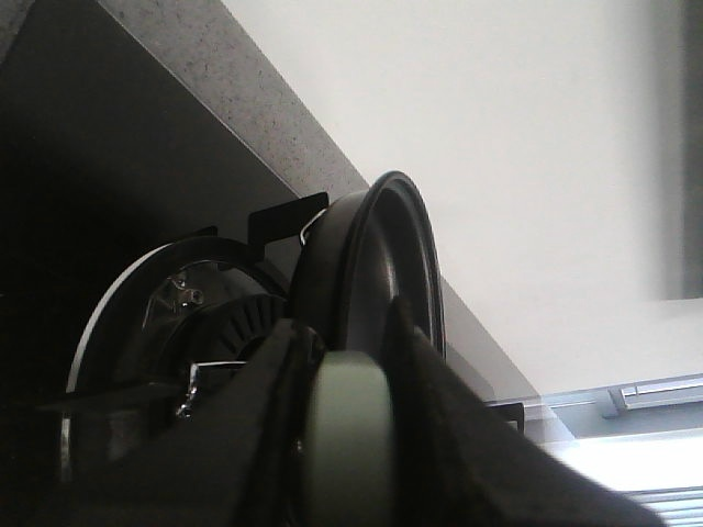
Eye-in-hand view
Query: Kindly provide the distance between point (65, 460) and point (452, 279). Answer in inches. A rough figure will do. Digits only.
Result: 23
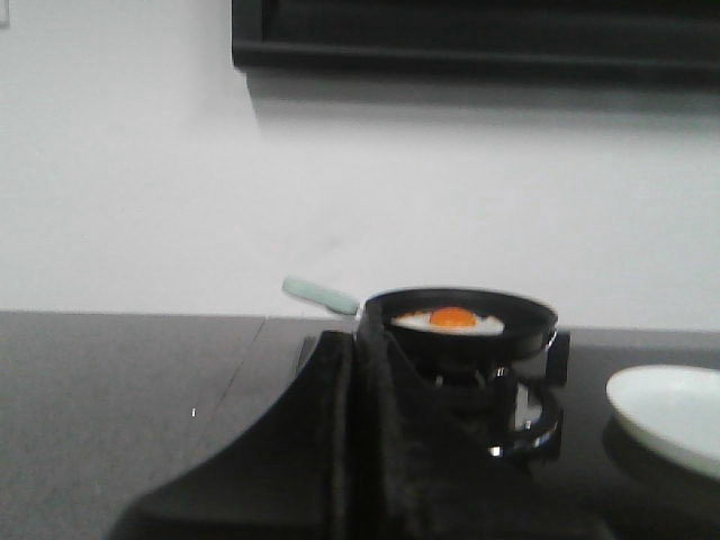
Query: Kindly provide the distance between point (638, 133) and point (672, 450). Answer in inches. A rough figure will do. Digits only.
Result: 18
